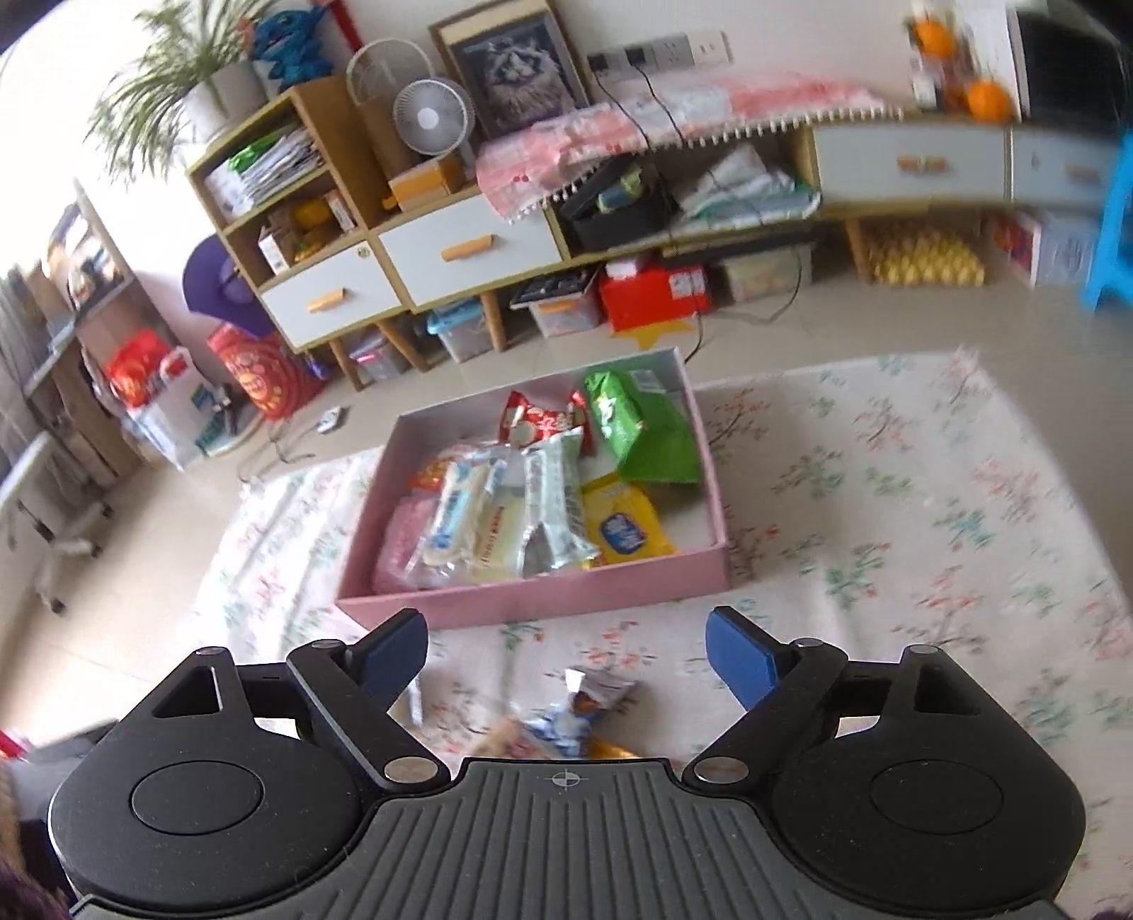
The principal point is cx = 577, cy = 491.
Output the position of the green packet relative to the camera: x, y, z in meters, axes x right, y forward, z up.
[0.051, 0.339, 0.036]

